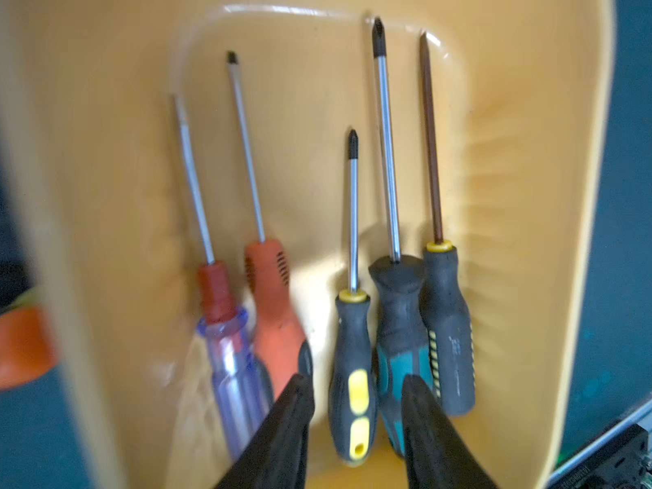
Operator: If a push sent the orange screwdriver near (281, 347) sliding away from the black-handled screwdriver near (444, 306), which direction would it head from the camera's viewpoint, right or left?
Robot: Left
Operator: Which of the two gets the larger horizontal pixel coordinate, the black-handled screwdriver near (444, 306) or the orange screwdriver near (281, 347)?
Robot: The black-handled screwdriver
